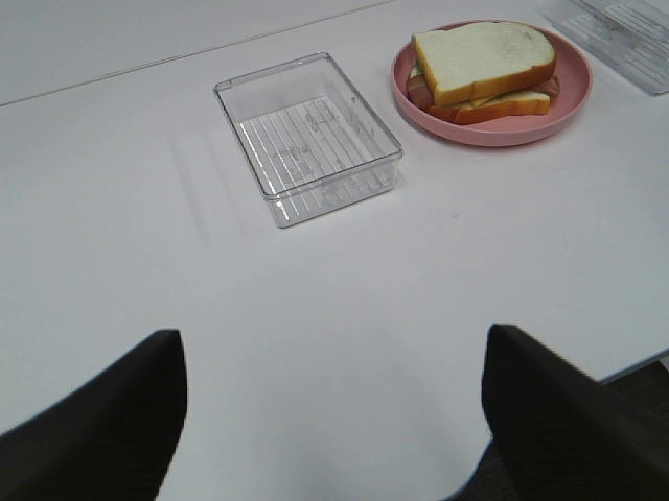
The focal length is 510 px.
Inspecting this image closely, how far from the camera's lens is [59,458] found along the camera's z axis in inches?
2.71

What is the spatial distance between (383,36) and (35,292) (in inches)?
19.81

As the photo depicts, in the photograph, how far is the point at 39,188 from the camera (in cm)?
53.4

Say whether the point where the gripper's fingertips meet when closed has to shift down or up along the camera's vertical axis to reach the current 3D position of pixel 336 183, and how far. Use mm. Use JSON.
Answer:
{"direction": "up", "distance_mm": 72}

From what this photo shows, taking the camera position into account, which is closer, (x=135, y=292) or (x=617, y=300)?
(x=617, y=300)

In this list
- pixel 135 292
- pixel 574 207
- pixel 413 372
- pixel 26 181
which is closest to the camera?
pixel 413 372

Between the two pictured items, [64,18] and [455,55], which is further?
[64,18]

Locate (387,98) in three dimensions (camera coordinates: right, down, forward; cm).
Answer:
(6.3, -14.8, 59.3)

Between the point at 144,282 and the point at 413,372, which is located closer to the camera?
the point at 413,372

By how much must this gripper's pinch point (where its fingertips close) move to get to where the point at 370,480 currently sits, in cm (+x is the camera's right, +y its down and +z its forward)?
(2.4, 13.0, 21.0)

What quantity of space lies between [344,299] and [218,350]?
0.348 feet

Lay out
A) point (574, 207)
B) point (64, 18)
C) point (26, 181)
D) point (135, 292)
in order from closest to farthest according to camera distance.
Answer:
point (135, 292)
point (574, 207)
point (26, 181)
point (64, 18)

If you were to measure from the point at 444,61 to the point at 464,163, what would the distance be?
113 mm

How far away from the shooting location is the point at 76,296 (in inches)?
17.36

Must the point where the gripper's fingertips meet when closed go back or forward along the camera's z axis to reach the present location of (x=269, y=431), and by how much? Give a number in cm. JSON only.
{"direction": "forward", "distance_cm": 23.5}

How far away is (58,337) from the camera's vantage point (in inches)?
16.42

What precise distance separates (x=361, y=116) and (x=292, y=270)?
0.598ft

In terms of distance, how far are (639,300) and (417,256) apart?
17.2 cm

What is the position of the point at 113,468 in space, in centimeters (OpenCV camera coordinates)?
(-3.5, 3.9, 8.4)

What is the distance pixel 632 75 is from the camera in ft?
1.903

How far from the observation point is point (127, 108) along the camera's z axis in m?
0.616

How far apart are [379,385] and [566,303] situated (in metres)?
0.161

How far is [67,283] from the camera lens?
1.482ft

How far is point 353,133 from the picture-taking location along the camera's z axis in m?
0.556

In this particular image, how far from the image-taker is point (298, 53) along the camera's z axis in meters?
0.669

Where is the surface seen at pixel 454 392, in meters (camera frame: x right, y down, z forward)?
(0.086, 0.117, 0.365)

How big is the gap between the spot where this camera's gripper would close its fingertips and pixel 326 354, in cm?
27.7
